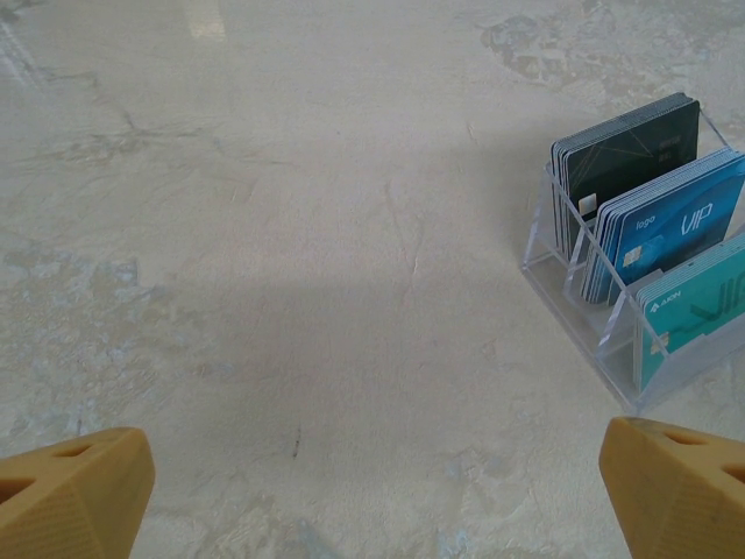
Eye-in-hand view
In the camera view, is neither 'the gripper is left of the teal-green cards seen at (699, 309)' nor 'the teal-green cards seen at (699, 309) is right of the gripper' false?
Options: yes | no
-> yes
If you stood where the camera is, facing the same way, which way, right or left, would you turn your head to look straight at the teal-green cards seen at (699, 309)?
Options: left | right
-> right
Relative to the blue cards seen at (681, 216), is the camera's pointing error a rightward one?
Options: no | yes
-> no
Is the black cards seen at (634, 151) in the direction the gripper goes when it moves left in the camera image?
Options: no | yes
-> no
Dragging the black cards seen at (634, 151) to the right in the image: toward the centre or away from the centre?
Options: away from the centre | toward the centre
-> away from the centre
